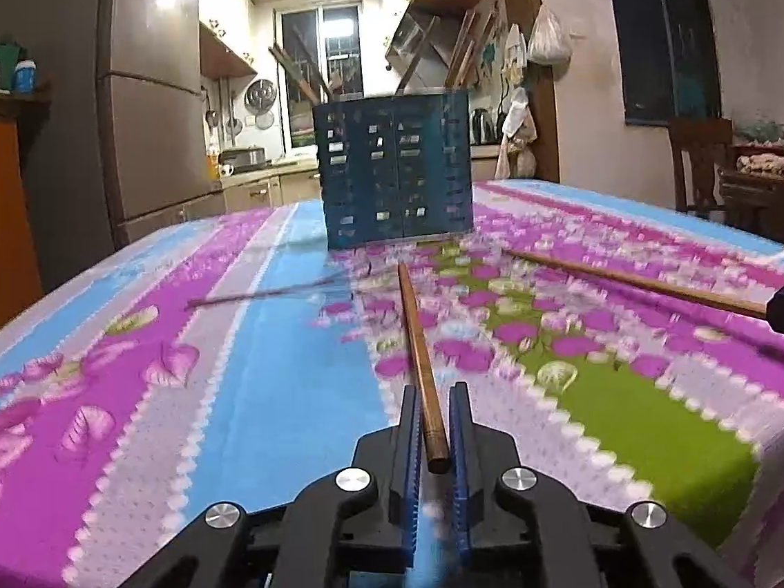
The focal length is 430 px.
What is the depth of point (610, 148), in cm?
164.8
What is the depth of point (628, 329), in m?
0.196
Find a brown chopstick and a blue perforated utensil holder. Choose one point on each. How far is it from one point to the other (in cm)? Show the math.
Brown chopstick: at (435, 439), depth ≈ 11.8 cm
Blue perforated utensil holder: at (393, 158), depth ≈ 37.1 cm
Offset in the image plane ≈ 16.2 cm
Depth offset = 37.1 - 11.8 = 25.3 cm
Distance = √(offset in the image plane² + depth offset²) = √(16.2² + 25.3²) = 30.0 cm
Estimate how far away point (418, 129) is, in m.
0.365
